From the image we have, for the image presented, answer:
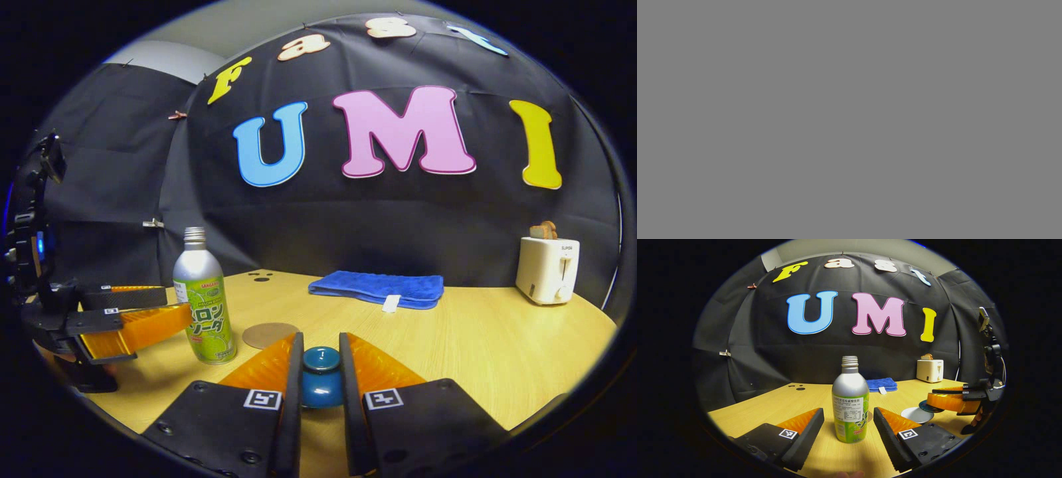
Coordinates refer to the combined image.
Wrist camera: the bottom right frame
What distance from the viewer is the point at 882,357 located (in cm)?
62.8

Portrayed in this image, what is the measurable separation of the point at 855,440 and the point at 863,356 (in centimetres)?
51.1

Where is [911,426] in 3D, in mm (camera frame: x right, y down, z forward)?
(70, 83, 81)

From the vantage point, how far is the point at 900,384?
59.8 centimetres

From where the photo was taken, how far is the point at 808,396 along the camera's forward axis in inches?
17.30

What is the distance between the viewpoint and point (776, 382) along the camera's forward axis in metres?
0.569

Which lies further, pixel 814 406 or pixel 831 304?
pixel 831 304

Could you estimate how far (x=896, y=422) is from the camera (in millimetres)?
96

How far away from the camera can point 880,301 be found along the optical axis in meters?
0.546

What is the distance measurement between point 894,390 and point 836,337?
0.451m

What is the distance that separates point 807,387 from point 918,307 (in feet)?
3.349

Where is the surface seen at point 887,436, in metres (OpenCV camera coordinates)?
(0.040, 0.089, 0.077)

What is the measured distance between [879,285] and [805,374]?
2.718ft

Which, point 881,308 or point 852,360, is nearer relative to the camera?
point 852,360

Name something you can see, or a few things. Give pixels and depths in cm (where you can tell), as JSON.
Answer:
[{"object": "towel", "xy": [881, 384], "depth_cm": 55.6}, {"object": "dark blue lid", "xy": [928, 407]}, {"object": "uncovered teacup", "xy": [915, 414]}, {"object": "toaster", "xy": [930, 371], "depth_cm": 58.7}, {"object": "silver bottle", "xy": [849, 405], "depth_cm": 14.6}]

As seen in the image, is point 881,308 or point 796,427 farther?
point 881,308

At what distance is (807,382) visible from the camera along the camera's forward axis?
2.014 ft

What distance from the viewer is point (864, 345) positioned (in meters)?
0.596
